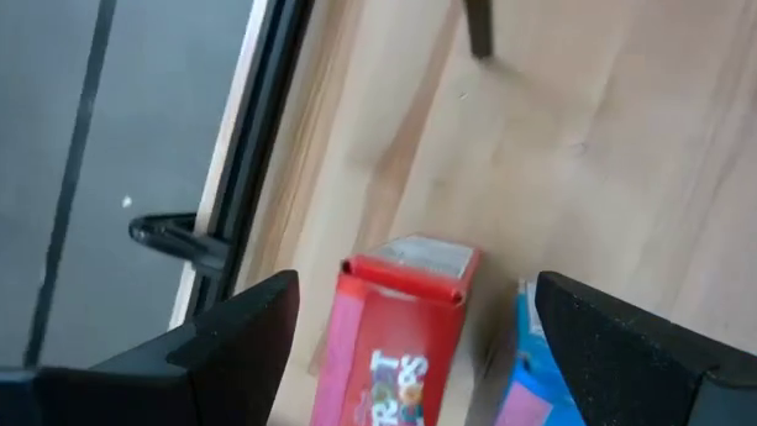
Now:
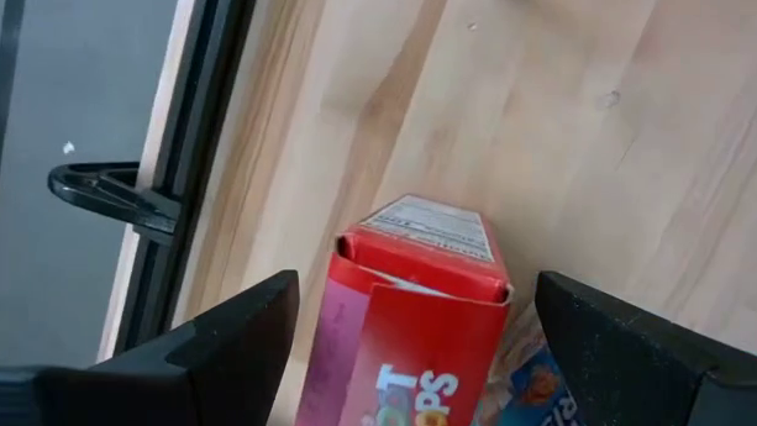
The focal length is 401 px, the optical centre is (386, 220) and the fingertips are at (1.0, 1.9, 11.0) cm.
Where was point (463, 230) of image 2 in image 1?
[448, 258]
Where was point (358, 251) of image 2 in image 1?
[357, 270]
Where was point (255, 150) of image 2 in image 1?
[289, 199]
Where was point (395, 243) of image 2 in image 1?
[385, 264]
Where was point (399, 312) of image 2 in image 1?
[384, 312]
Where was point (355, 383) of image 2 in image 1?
[354, 366]
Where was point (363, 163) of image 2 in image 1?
[378, 209]
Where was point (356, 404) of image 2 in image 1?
[356, 381]
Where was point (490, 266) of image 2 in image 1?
[454, 280]
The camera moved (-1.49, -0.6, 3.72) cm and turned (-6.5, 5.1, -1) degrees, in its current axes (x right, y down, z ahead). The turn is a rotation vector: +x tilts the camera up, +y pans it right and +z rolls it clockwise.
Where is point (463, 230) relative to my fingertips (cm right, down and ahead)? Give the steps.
Match in image 1: (448, 258)
Lens distortion: small
Without the rotation = (448, 258) rotated by (6.5, -5.1, 1) degrees = (411, 213)
Disparity in x = 411 - 463 = -52 px
Pixels from centre = 411 - 386 = 25 px
Depth = (focal length · move right - pixels from centre · move ahead) / disparity = (401 · (-1.49) - 25 · 3.72) / (-52) = (-597.49 - 93) / (-52) = -690.49 / (-52) = 13.3 cm
Right of the camera = (x - centre x) · depth / focal length = (463 - 386) · 13.3 / 401 = 2.6 cm
Down from the camera = (y - centre y) · depth / focal length = (230 - 220) · 13.3 / 401 = 0.3 cm
From the fingertips = (right, down, depth) - fingertips = (2.6, 0.3, 13.3) - (1.0, 1.9, 11.0) = (1.6, -1.6, 2.3) cm
Between the fingers? no
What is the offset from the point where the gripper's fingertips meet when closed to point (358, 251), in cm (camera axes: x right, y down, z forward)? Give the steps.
Match in image 1: (357, 270)
Lens distortion: small
Without the rotation = (357, 270) rotated by (6.5, -5.1, 1) degrees = (321, 224)
Disparity in x = 321 - 358 = -37 px
Pixels from centre = 321 - 386 = -65 px
Depth = (focal length · move right - pixels from centre · move ahead) / disparity = (401 · (-1.49) - (-65) · 3.72) / (-37) = (-597.49 - (-241.8)) / (-37) = -355.69 / (-37) = 9.6 cm
Right of the camera = (x - centre x) · depth / focal length = (358 - 386) · 9.6 / 401 = -0.7 cm
Down from the camera = (y - centre y) · depth / focal length = (251 - 220) · 9.6 / 401 = 0.7 cm
From the fingertips = (right, down, depth) - fingertips = (-0.7, 0.7, 9.6) - (1.0, 1.9, 11.0) = (-1.7, -1.2, -1.4) cm
Between the fingers? maybe
